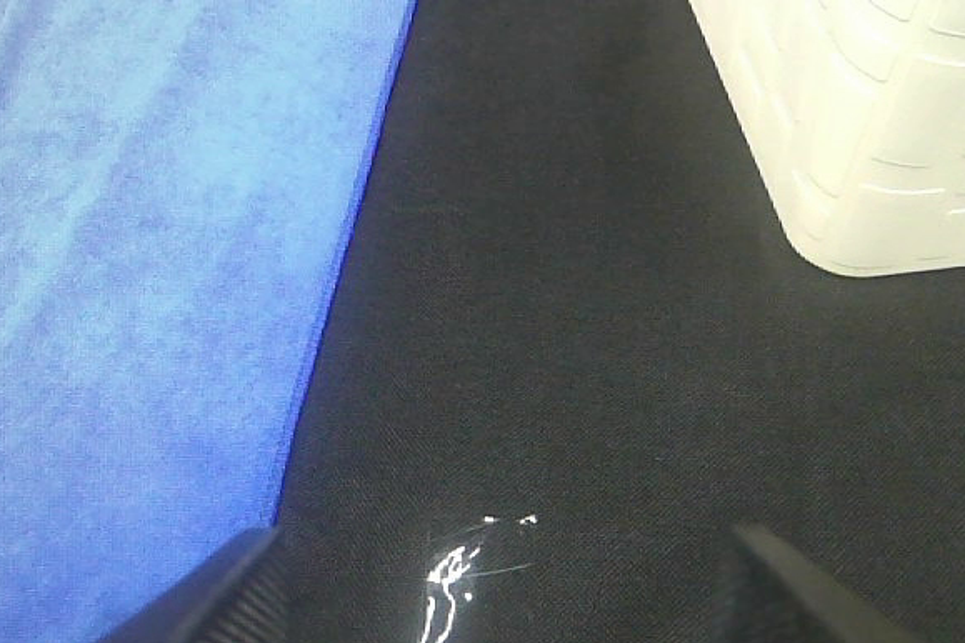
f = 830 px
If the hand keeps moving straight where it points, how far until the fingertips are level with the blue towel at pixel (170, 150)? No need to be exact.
~16in
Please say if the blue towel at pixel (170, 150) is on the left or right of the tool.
left
